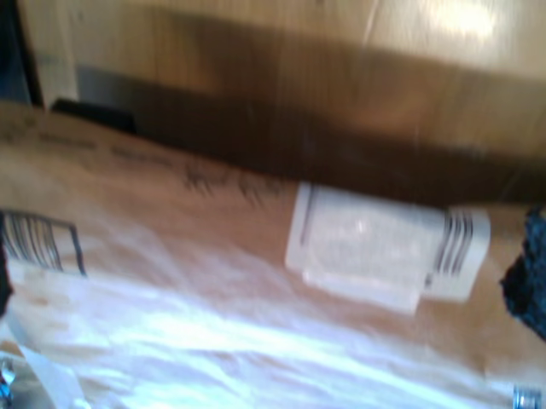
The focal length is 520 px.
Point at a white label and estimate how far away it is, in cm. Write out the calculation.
Location: (376, 246)
Endpoints: (289, 237), (479, 268)
Span in pixels = √((479 - 289)² + (268 - 237)²) = 193 px
Real span ≈ 7.5 cm
Depth = focal length · real span / span in pixels = 520 · 7.5 / 193 = 20.2 cm
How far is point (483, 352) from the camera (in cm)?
22.5
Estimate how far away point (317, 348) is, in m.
0.270
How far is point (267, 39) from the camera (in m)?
0.272
